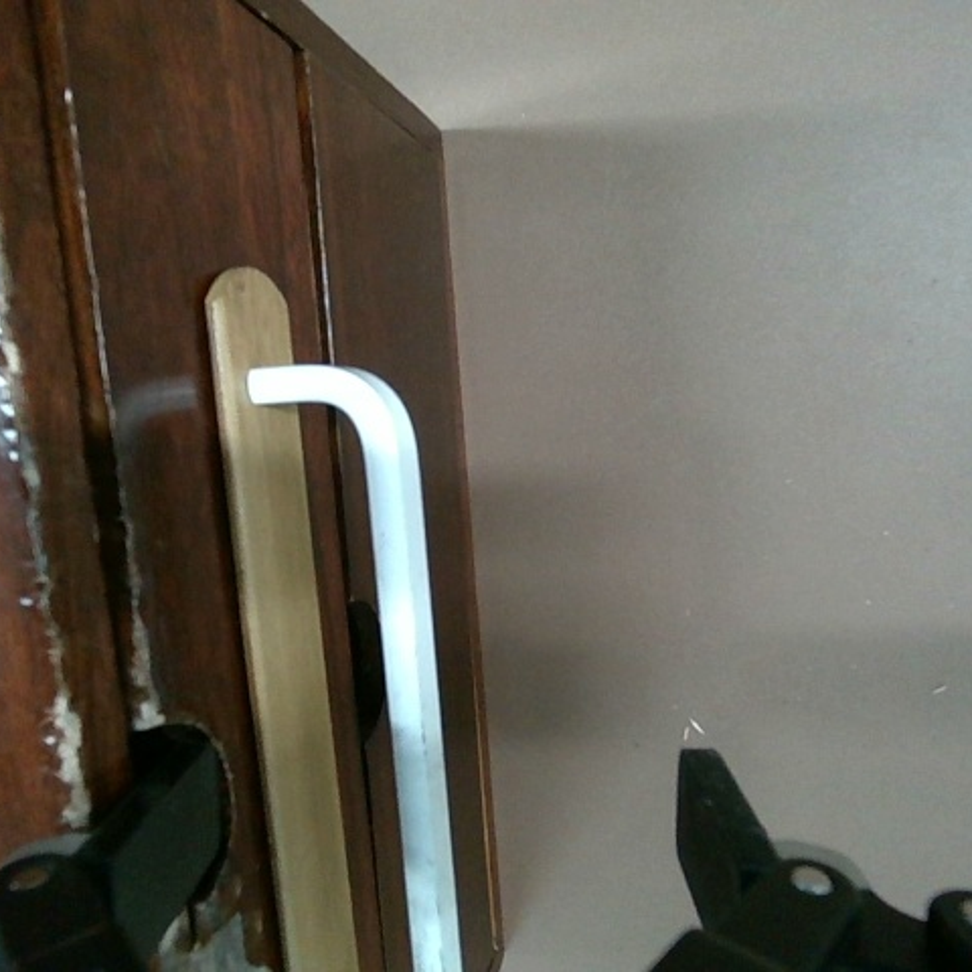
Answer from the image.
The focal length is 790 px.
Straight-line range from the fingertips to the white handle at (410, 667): 2.8 centimeters.
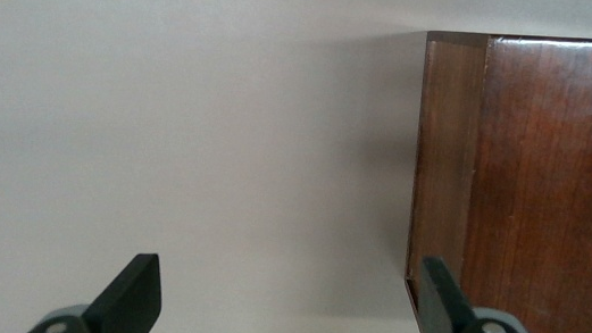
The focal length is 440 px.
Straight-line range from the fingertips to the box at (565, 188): 30.2 centimeters.
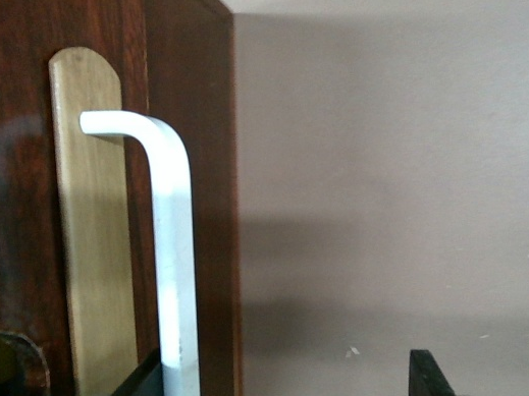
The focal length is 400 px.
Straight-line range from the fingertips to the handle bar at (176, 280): 6.7 centimeters.
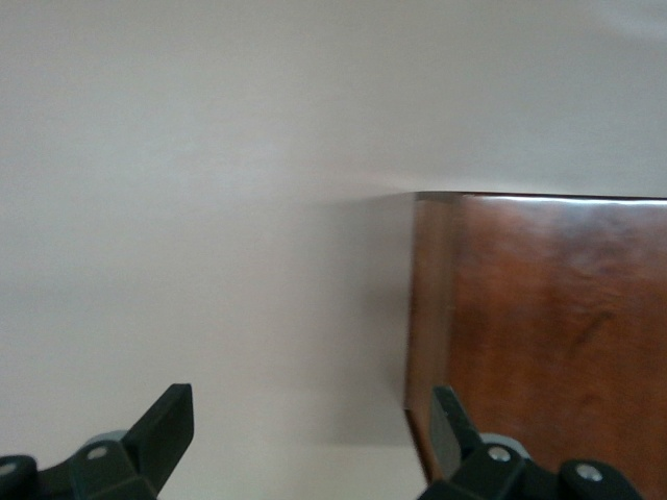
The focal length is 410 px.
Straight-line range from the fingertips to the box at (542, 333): 32.5 centimeters.
